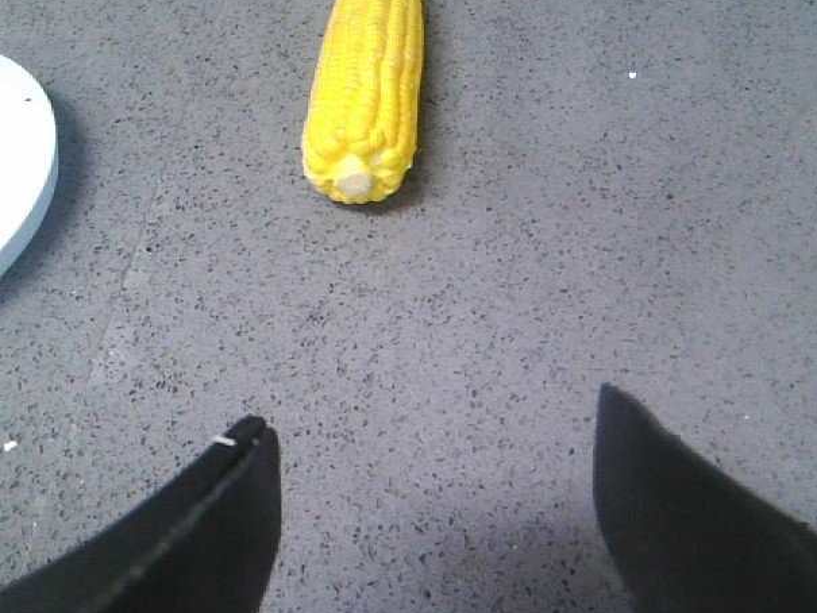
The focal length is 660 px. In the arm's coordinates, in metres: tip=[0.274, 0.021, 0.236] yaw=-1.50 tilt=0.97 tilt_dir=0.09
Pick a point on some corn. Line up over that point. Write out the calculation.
Corn: pixel (361, 122)
Spot straight below the gripper: (457, 594)
Error right in the picture ≈ -0.031 m
Error up in the picture ≈ 0.165 m
Picture right, in the arm's axes = (cos(yaw), sin(yaw)) = (cos(-1.50), sin(-1.50)) = (0.071, -0.997)
Picture up, in the arm's axes = (-sin(yaw), cos(yaw)) = (0.997, 0.071)
Move = error right * picture right + error up * picture up = -0.031 * (0.071, -0.997) + 0.165 * (0.997, 0.071) = (0.162, 0.043) m
New position = tip + move = (0.274, 0.021) + (0.162, 0.043) = (0.436, 0.064) m
Distance to move = sqrt(0.162^2 + 0.043^2) = 0.168 m
Lined up to begin with (within 0.02 m)? 0.168 >= 0.02, so no
